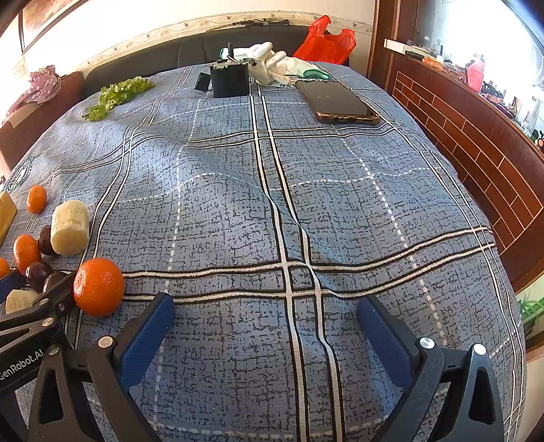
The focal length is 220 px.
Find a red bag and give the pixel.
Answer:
[324,42]

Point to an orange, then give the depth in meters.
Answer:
(98, 286), 0.085 meters

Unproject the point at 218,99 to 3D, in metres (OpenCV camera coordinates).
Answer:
(-0.071, -0.167, 0.262)

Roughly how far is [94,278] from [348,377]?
0.137 meters

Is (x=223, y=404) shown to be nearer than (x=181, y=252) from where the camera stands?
Yes

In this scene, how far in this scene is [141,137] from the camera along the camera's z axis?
18.8cm

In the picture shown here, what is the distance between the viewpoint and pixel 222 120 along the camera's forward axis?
22.9cm

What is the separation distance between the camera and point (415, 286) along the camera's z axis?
10.1 centimetres

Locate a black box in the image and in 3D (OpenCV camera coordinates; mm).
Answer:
(230, 78), at (-58, -205, 263)

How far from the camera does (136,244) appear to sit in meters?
0.131

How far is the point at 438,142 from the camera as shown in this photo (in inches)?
25.47

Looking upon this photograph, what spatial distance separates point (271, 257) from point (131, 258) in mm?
95

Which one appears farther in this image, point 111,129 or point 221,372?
point 111,129

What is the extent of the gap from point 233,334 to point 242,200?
2.98 inches

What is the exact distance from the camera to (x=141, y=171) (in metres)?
0.176

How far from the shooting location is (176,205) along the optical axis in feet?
0.486

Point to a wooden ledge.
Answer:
(484, 135)

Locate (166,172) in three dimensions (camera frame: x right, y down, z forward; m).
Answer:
(-0.085, -0.040, 0.161)

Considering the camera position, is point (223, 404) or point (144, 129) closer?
point (223, 404)

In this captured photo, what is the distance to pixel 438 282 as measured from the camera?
0.097m

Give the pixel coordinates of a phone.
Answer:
[338,103]

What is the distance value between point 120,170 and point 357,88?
0.371 meters
